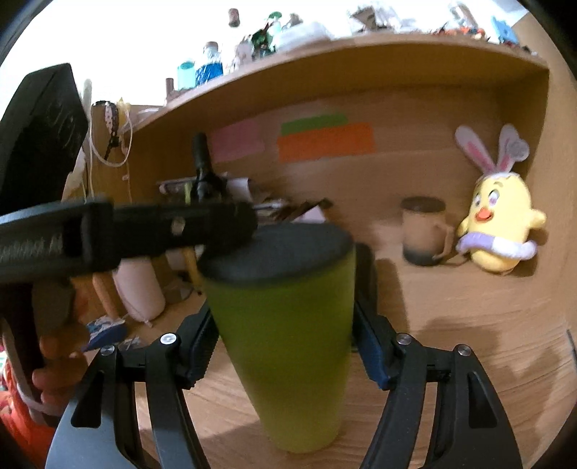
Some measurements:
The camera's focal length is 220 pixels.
Of the two, the surface at (461, 235) and the green cup at (285, 343), the farther is the surface at (461, 235).
The range from the camera to the surface at (272, 208) is 41 cm.
Ranking the surface at (286, 424) and the surface at (453, 226) by depth, the farther comes out as the surface at (453, 226).
A string stretched from the surface at (461, 235) to the green cup at (285, 343) would measure 47 cm.
Between the surface at (218, 234) and the surface at (286, 424), the distance is 11 cm.
The surface at (218, 234) lies at roughly 9 cm from the camera.
From the lens, the surface at (314, 400) is about 9 cm away.
